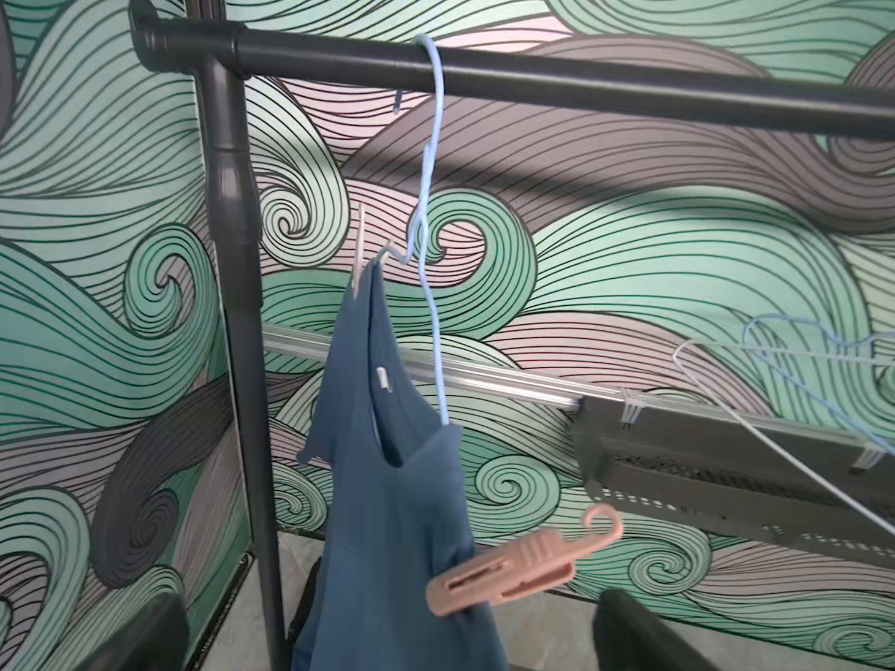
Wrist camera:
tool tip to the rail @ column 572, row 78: 8.8 inches.
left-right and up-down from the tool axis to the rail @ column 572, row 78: 3.4 inches right, then 4.5 inches up.
